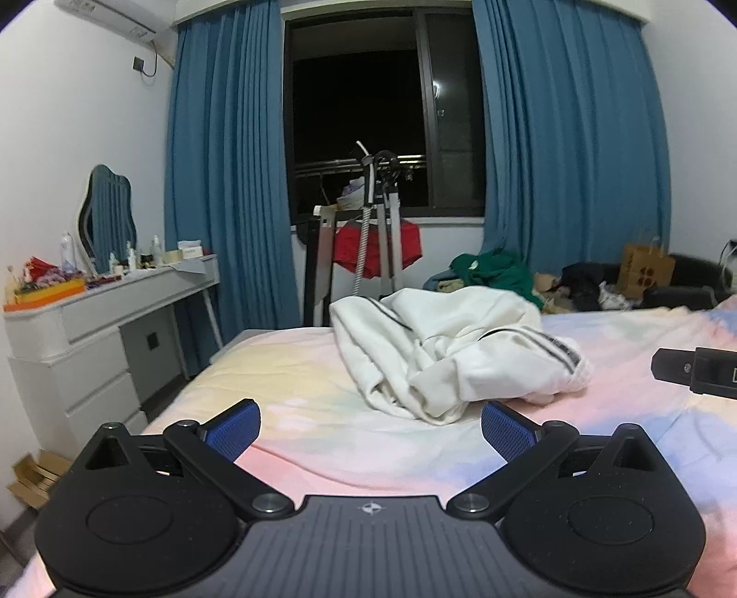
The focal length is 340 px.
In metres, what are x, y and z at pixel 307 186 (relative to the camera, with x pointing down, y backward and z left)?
(-0.889, -2.120, 0.426)

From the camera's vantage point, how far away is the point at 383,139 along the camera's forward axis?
6.254 feet

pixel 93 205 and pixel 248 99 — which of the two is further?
pixel 248 99

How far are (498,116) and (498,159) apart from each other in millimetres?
252

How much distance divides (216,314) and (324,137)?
1308mm

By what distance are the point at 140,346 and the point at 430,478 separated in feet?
6.28

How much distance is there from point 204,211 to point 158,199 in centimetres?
33.9

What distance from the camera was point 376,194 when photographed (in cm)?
128.8

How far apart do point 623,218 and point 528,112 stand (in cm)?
83.0

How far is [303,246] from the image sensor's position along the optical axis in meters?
1.94

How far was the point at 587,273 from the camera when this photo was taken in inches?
53.51

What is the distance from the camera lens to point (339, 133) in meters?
1.94

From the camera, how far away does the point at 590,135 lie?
146.3cm

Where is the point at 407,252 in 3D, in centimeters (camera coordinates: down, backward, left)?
(-31.2, -153.0, -16.3)

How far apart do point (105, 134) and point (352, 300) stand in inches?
68.32

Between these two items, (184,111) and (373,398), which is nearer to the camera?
(373,398)

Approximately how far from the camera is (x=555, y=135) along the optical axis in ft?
4.93

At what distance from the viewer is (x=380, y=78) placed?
1775mm

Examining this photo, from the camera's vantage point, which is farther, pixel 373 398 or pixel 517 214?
pixel 517 214

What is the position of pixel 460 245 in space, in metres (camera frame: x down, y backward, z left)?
(-0.422, -1.838, -0.494)

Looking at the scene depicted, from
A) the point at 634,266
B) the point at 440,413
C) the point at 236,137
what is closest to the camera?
the point at 440,413

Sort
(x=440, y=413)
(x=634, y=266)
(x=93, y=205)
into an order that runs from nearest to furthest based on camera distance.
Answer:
(x=440, y=413)
(x=93, y=205)
(x=634, y=266)

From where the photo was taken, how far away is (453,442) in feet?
1.25
